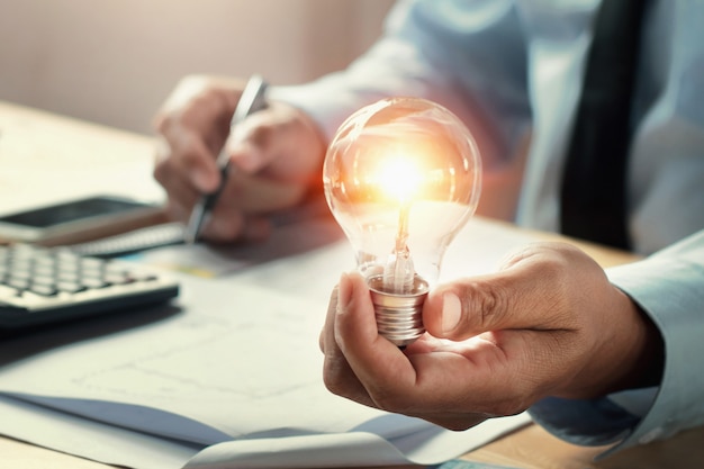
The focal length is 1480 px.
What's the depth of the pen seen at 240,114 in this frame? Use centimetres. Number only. 86.9
